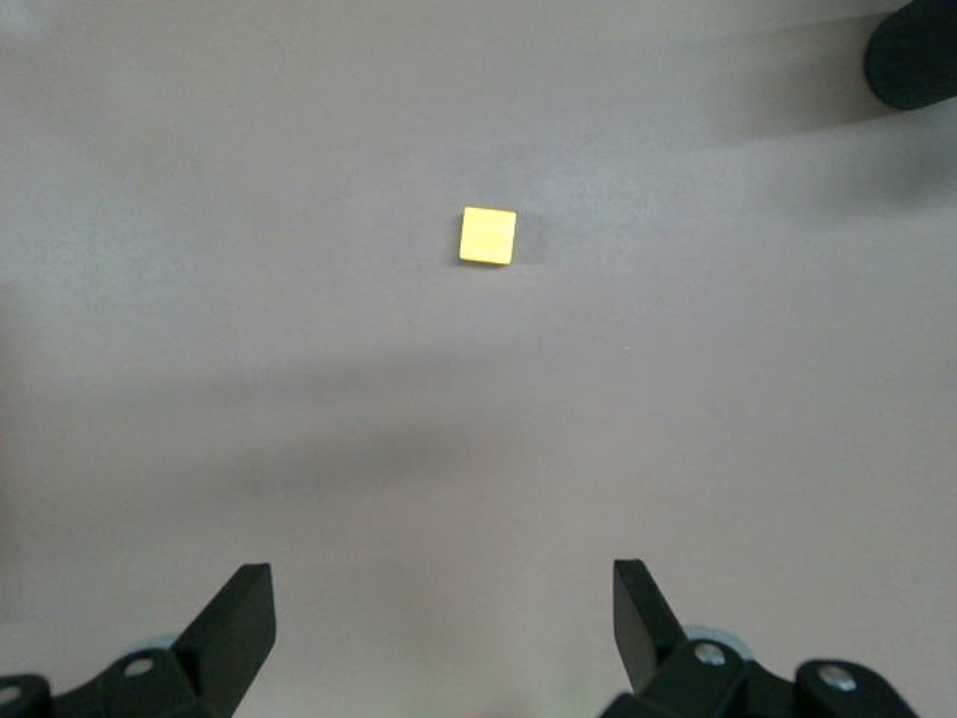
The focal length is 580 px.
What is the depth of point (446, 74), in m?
0.57
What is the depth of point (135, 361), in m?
0.62
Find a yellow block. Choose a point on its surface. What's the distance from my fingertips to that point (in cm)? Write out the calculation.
Where the fingertips would meet: at (444, 572), depth: about 16.4 cm
Yellow block: at (486, 228), depth: about 55.2 cm
Forward = object depth - fingertip depth = 55.2 - 16.4 = 38.8 cm
Right of the fingertips: about 1.5 cm
Down from the fingertips: about -18.7 cm
Straight-line distance = sqrt(forward^2 + right^2 + down^2) = sqrt(38.8^2 + 1.5^2 + (-18.7)^2) = 43.1 cm
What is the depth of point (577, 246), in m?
0.59
